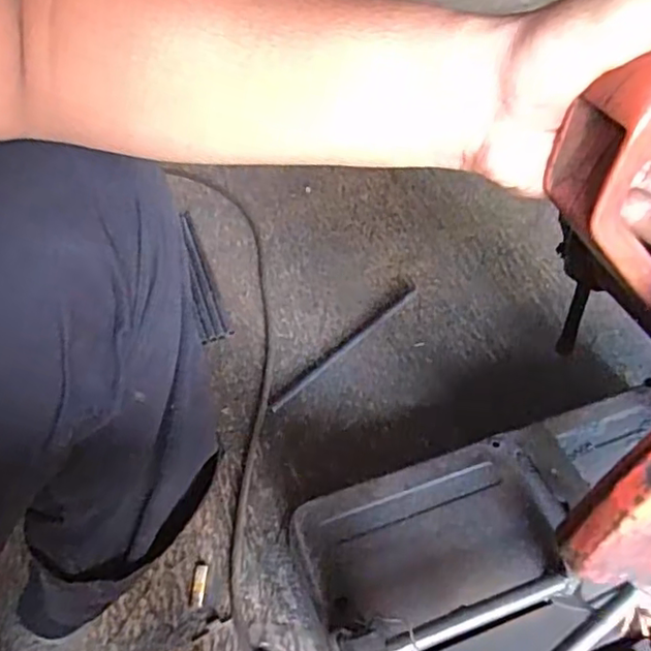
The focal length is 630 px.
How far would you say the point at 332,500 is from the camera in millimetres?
609

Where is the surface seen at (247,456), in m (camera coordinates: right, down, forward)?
(-0.090, 0.151, 0.728)

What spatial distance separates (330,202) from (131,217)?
0.691 meters

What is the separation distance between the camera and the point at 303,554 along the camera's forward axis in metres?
0.576

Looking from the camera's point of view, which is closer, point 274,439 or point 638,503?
point 638,503

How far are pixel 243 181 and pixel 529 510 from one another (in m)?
0.729

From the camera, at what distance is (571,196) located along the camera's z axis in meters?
0.250

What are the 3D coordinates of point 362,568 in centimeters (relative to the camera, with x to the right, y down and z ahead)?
(3.3, 21.9, 56.7)

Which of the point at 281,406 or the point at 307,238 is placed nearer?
the point at 281,406

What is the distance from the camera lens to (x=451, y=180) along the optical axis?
1.017 metres

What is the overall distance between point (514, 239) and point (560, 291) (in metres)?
0.125

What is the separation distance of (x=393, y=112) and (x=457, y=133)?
0.028m

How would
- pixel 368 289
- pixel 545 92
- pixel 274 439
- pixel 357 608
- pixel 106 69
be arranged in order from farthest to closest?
pixel 368 289 > pixel 274 439 > pixel 357 608 > pixel 106 69 > pixel 545 92

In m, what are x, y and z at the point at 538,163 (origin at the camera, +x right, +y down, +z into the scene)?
(0.085, -0.064, 0.251)

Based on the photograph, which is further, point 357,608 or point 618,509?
point 357,608

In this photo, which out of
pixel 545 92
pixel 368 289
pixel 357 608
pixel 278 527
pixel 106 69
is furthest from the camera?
pixel 368 289

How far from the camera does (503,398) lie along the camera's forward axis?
29.95 inches

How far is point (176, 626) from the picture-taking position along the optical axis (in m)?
0.604

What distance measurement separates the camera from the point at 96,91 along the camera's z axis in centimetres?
28.9

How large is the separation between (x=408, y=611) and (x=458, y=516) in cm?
9.9

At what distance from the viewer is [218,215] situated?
1.011m

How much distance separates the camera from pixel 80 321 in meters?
0.355

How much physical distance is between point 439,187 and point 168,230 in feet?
2.253
